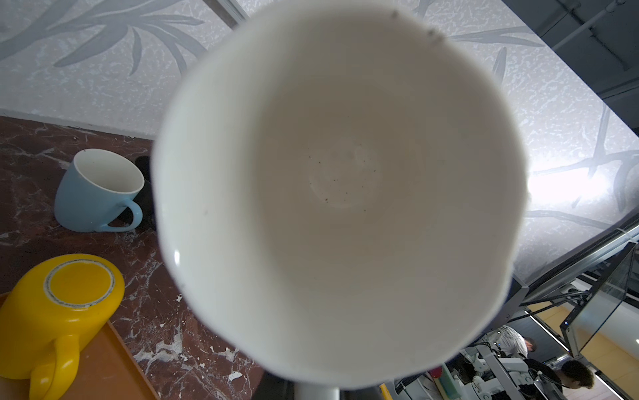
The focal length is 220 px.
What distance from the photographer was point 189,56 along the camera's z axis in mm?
568

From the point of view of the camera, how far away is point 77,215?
325 mm

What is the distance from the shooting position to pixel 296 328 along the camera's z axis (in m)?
0.069

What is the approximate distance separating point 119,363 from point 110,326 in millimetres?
46

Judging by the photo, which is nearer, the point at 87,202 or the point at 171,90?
the point at 87,202

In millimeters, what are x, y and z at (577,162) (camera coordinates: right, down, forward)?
(722, -95, 621)

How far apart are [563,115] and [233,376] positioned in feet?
3.261

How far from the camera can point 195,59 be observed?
22.97 inches

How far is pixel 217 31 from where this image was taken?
570mm

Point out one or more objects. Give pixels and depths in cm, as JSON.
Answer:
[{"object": "yellow mug", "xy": [58, 304], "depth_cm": 20.7}]

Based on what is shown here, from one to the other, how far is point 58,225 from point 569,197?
1.141 metres

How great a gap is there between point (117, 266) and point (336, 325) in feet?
1.443

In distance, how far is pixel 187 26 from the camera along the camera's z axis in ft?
1.681

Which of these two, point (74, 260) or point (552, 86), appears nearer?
point (74, 260)

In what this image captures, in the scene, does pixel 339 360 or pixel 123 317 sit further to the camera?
pixel 123 317

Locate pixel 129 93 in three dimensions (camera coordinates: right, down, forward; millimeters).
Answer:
(-445, -233, 527)

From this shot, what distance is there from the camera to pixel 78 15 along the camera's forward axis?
1.245 ft

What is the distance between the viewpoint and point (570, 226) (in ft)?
2.095
